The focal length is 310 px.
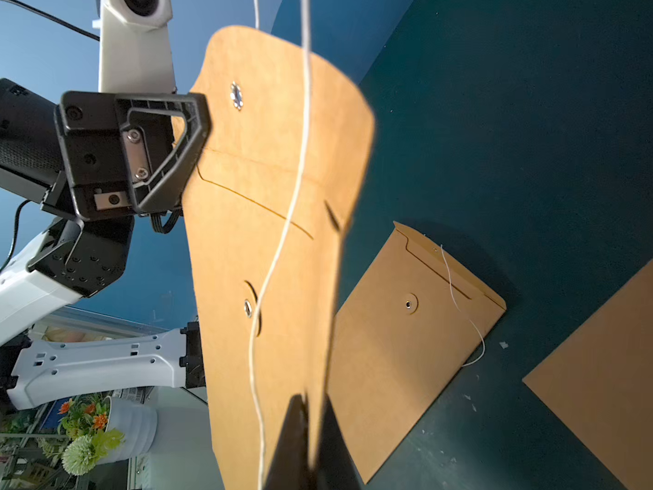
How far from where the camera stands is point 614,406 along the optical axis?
0.250m

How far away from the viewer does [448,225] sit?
39.9 centimetres

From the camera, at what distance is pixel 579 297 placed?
28.8 centimetres

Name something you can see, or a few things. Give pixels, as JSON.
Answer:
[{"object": "white string", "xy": [298, 178]}]

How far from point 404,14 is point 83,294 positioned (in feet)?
2.358

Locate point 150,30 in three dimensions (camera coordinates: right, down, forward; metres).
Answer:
(-0.096, -0.108, 0.158)

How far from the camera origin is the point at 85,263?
0.853 feet

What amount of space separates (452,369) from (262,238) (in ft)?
0.972

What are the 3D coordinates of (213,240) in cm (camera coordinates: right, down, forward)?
(-6.0, -0.3, 15.9)

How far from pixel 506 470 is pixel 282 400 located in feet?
0.868

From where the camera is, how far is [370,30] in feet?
2.100

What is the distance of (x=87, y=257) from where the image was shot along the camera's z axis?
258mm

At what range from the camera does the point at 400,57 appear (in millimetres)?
593

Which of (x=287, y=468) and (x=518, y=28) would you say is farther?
(x=518, y=28)

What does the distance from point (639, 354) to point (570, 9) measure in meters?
0.369

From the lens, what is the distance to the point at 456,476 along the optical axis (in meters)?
0.303

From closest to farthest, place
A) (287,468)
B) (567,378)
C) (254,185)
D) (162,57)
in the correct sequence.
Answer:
(287,468)
(254,185)
(162,57)
(567,378)

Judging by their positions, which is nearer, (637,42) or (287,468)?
(287,468)
